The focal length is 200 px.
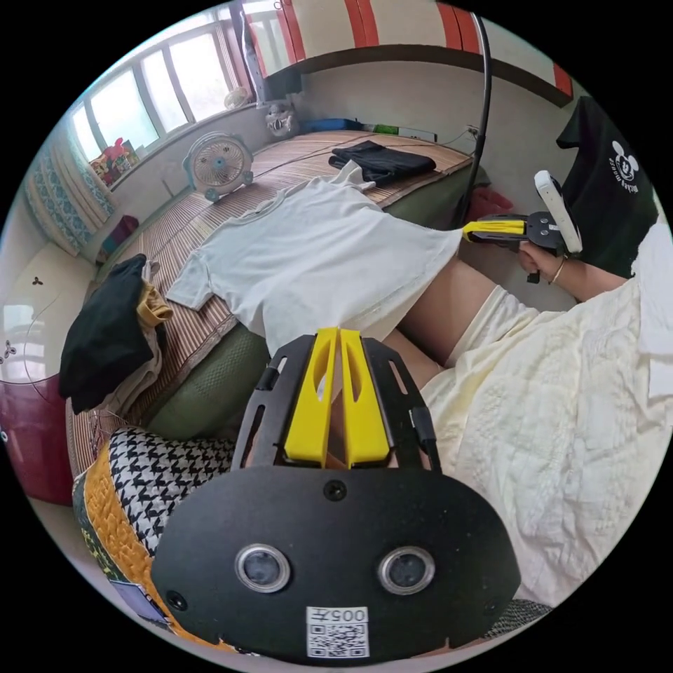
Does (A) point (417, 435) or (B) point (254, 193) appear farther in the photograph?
(B) point (254, 193)

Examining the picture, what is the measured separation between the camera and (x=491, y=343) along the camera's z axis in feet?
0.857

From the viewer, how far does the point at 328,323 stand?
0.870ft

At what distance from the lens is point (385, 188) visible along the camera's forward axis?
0.524 metres

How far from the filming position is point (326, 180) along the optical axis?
580 millimetres

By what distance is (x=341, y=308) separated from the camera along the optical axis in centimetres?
27.5

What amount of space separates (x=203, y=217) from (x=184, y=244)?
6.63 inches

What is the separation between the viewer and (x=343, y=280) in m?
0.295

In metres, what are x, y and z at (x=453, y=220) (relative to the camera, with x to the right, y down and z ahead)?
(0.540, -0.571, 0.740)

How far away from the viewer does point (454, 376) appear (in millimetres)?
262

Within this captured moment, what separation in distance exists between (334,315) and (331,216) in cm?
37.7

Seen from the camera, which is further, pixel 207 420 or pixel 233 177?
pixel 233 177

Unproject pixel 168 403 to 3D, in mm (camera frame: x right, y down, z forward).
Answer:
(-372, 135, 322)

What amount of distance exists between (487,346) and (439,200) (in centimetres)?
63.6

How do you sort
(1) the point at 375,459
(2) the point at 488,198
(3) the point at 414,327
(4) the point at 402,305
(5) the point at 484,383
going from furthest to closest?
(2) the point at 488,198 > (3) the point at 414,327 > (4) the point at 402,305 > (5) the point at 484,383 > (1) the point at 375,459

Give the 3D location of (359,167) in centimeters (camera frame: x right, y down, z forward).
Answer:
(7.1, -61.3, 53.4)

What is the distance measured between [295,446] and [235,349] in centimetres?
37.2

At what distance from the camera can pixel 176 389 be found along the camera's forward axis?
334mm

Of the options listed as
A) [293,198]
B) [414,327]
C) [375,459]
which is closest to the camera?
[375,459]

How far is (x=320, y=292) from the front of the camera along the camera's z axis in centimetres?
28.7

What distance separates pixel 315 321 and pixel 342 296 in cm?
5.5

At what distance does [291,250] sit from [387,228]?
236 millimetres

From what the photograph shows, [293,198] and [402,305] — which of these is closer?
[402,305]
